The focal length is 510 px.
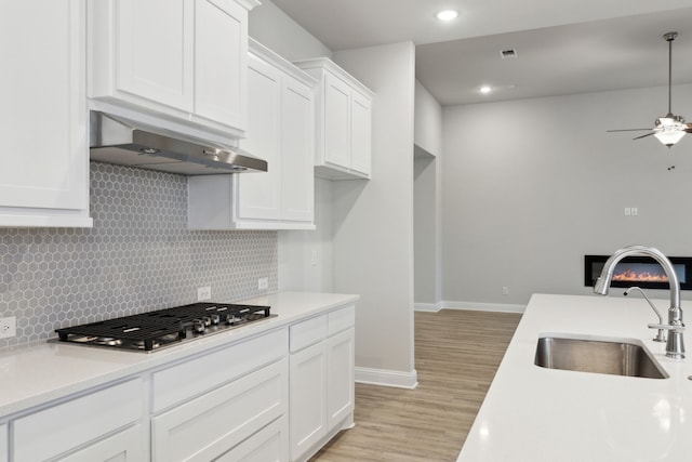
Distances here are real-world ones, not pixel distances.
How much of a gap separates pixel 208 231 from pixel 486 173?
5.85m

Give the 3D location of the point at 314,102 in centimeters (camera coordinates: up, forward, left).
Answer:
(87, 344, 22)

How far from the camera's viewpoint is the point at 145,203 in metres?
2.42

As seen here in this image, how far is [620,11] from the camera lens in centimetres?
359

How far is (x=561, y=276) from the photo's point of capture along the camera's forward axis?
7363 millimetres

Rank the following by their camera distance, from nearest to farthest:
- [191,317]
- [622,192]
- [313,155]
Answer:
[191,317]
[313,155]
[622,192]

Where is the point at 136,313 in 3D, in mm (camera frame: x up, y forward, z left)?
(-383, 2369, 976)

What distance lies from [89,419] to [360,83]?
126 inches

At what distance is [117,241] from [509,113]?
6697 millimetres

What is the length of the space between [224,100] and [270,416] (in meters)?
1.49

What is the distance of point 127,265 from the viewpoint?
2312 millimetres

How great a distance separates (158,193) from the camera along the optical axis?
2.50m

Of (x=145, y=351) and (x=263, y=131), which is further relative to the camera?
(x=263, y=131)

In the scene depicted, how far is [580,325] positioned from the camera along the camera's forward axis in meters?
2.33

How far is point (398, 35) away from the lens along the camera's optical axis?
4.12m

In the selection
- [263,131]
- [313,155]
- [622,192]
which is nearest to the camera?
[263,131]

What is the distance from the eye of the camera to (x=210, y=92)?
2262 mm

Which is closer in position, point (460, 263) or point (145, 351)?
point (145, 351)

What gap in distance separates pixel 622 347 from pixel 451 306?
6.14 m

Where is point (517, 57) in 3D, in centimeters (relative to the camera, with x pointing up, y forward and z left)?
(191, 560, -189)

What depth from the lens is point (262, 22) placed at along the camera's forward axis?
135 inches

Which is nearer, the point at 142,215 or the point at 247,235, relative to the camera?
the point at 142,215

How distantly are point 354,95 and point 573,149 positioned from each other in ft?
15.3
